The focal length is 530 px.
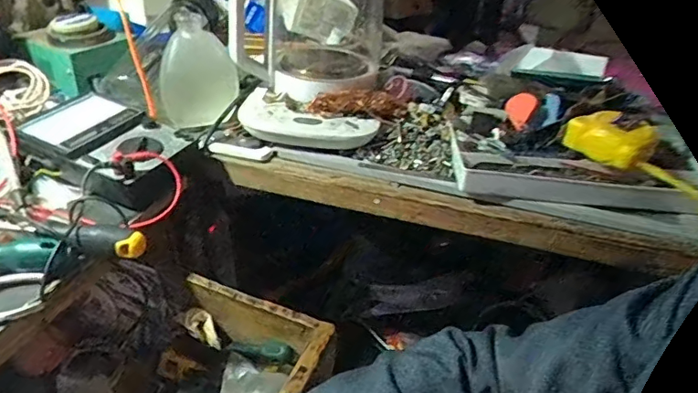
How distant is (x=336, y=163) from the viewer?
0.594 metres

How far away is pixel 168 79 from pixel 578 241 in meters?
0.489

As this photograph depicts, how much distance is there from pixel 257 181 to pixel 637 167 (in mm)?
407

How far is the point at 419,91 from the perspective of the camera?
2.257 feet

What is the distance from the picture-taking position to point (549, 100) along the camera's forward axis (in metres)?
0.623

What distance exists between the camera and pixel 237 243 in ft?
2.931

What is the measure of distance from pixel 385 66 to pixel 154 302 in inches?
17.08

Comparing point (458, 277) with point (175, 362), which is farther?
point (458, 277)

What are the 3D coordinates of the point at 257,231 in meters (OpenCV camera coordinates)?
(-0.153, 0.059, 0.879)

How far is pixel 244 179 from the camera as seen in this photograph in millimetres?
614

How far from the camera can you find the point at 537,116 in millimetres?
614

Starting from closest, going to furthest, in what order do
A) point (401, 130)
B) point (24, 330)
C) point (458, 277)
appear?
point (24, 330) → point (401, 130) → point (458, 277)

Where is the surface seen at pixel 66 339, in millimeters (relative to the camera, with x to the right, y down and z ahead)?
(-300, 152, 560)

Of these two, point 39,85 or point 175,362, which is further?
point 39,85

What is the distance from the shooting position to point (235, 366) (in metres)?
0.550

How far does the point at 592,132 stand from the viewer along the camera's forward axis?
0.554m

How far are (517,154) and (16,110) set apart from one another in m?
0.596

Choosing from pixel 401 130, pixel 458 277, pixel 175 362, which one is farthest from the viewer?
pixel 458 277

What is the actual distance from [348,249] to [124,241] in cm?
45.8

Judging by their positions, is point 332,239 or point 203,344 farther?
point 332,239

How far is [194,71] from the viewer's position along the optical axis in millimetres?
636

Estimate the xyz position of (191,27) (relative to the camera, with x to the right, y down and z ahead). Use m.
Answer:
(-0.185, -0.198, 0.620)

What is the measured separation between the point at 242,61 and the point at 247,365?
1.136 feet
